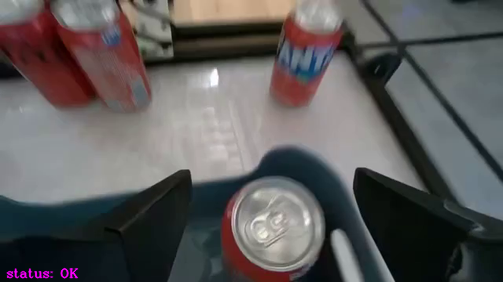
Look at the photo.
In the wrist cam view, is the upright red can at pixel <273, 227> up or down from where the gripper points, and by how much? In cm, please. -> Roughly 4.5 centimetres down.
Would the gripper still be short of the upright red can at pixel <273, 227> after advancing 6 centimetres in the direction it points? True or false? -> false
